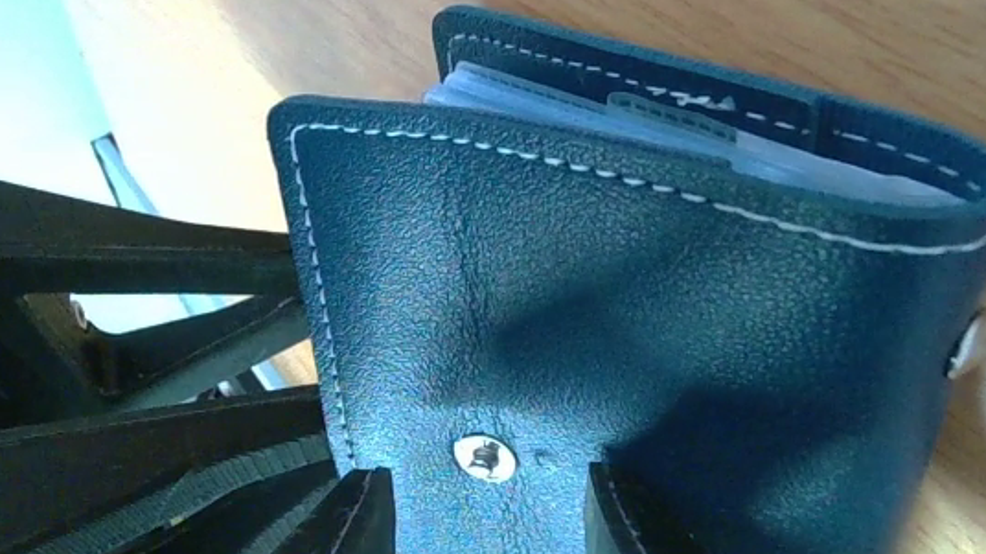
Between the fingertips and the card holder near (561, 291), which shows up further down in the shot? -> The fingertips.
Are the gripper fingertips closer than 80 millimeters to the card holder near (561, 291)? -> Yes.
